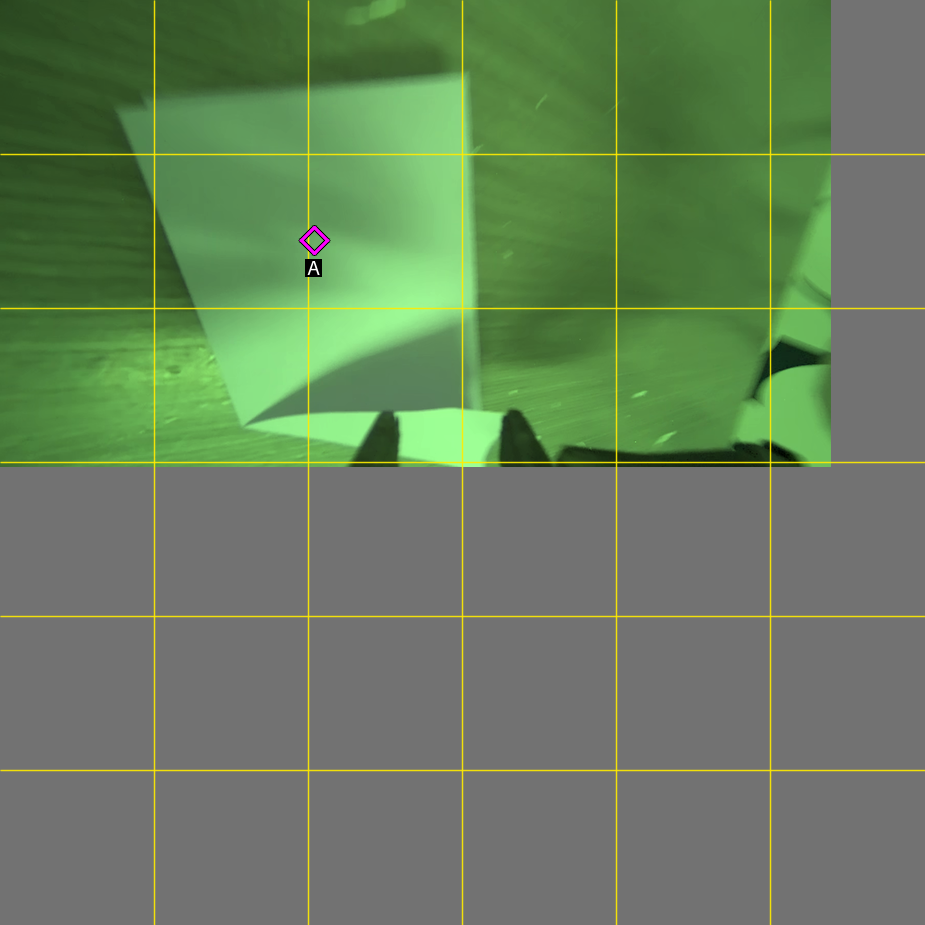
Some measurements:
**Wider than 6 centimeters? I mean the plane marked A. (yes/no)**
Yes.

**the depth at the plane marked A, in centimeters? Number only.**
12.1

